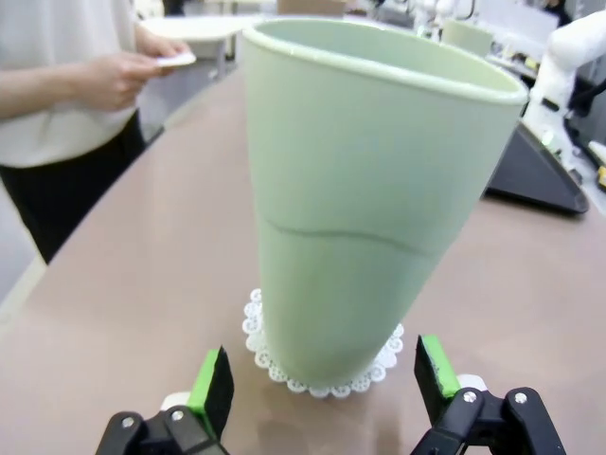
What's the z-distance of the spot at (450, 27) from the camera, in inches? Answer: 17.3 in or so.
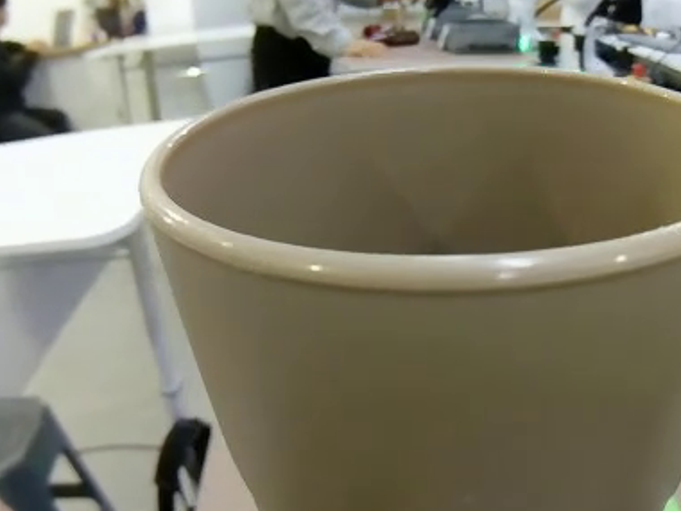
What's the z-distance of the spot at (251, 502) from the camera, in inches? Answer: 13.7 in or so.
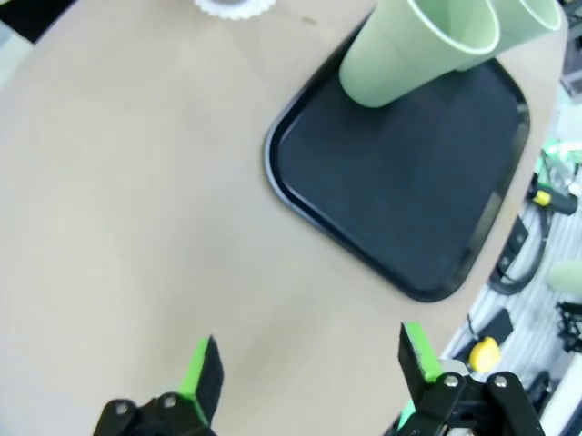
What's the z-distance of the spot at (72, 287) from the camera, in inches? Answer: 10.5 in or so.
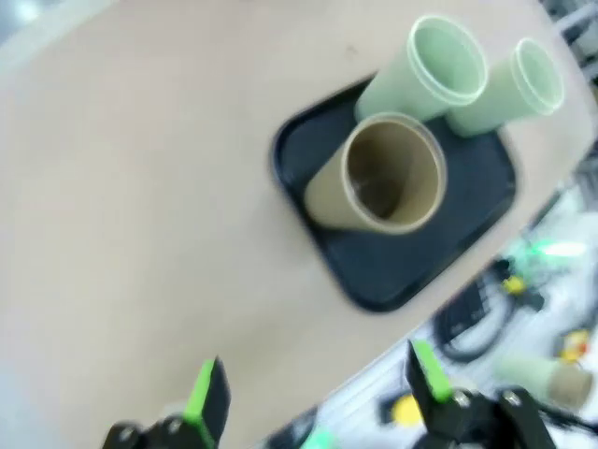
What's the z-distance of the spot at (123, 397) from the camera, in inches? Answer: 13.2 in or so.
